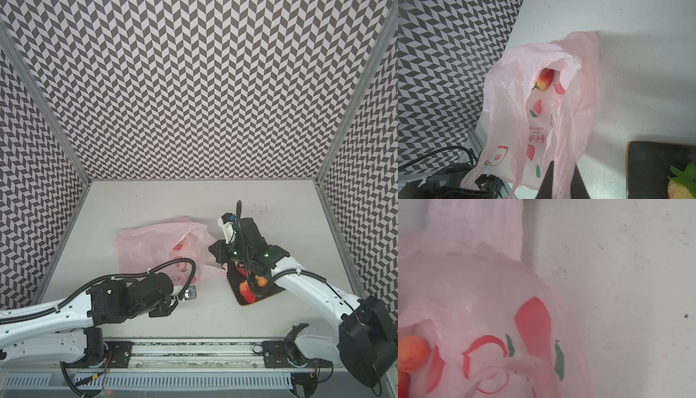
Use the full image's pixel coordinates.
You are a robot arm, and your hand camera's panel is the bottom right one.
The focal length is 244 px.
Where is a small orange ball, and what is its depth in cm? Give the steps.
Position in the image: (411, 357)
Edges: (411, 373), (412, 335)
Apparent span = sqrt((412 - 411)**2 + (373 - 335)**2) = 38 px
True span ~ 4.3 cm
Distance from the camera = focal length * true span / apparent span = 244 * 4.3 / 38 = 27.6 cm
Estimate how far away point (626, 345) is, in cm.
20.6
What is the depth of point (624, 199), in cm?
20.8
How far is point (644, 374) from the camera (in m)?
0.199
